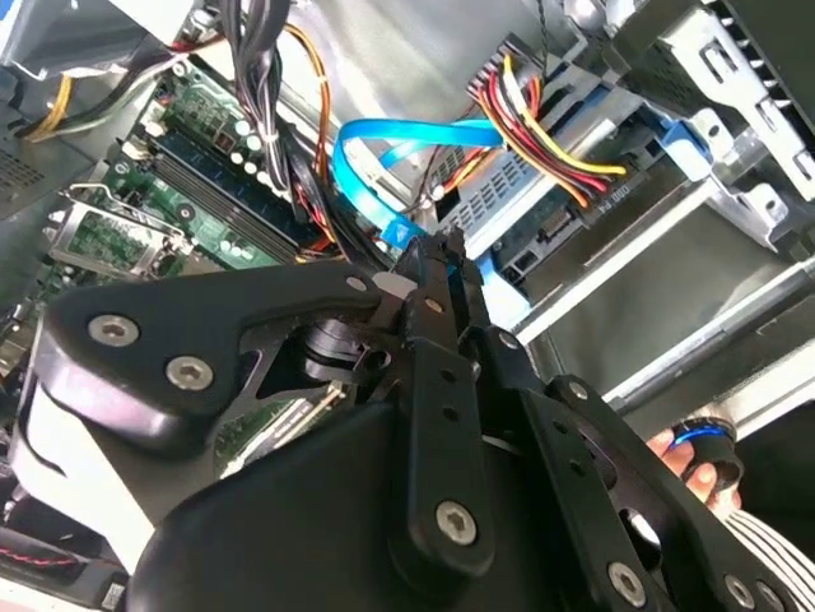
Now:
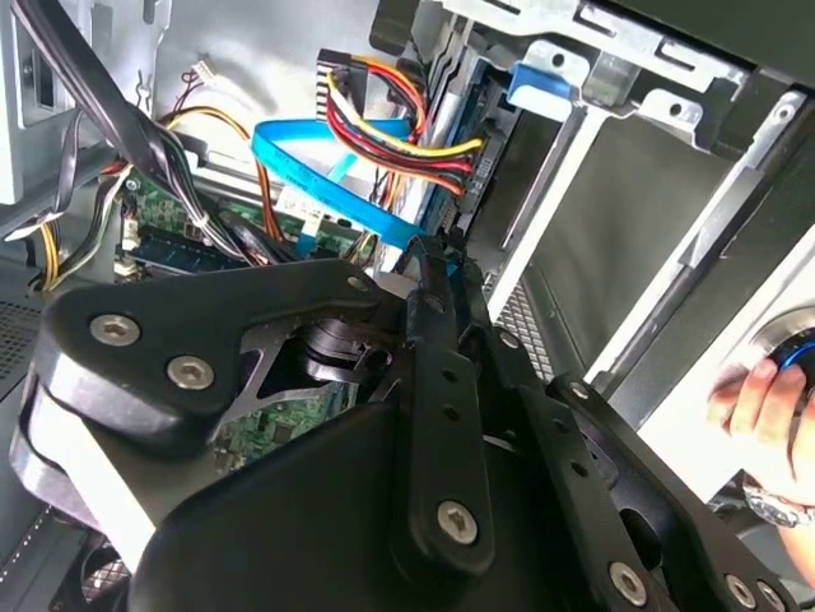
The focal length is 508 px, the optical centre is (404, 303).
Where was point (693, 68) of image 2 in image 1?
[810, 179]
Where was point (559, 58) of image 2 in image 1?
[715, 129]
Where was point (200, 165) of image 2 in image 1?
hidden
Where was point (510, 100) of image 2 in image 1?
[665, 146]
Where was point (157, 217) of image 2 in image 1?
[189, 113]
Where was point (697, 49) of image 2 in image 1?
out of view
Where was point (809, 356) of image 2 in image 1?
[698, 439]
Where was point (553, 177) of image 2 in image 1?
[654, 222]
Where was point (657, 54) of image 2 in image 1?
[794, 158]
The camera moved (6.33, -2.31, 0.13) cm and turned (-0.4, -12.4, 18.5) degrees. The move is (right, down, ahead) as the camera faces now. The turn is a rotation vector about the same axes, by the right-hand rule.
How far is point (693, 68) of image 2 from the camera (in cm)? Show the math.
Same point in image 1: (810, 179)
Lens distortion: small
Corrected for the turn = (810, 179) rotated by (0.4, 12.4, -18.5) degrees = (948, -24)
Parallax in x = 948 - 693 = 255 px
Pixels from centre = 948 - 404 = 544 px
Depth = (focal length × move right - pixels from centre × move ahead) / parallax = (508 × 6.33 - 544 × 0.13) / 255 = (3215.64 - 70.72) / 255 = 3144.92 / 255 = 12.3 cm
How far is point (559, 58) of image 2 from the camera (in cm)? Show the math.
Same point in image 1: (715, 129)
Lens distortion: small
Corrected for the turn = (715, 129) rotated by (0.4, 12.4, -18.5) degrees = (800, -28)
Parallax in x = 800 - 559 = 241 px
Pixels from centre = 800 - 404 = 396 px
Depth = (focal length × move right - pixels from centre × move ahead) / parallax = (508 × 6.33 - 396 × 0.13) / 241 = (3215.64 - 51.48) / 241 = 3164.16 / 241 = 13.1 cm
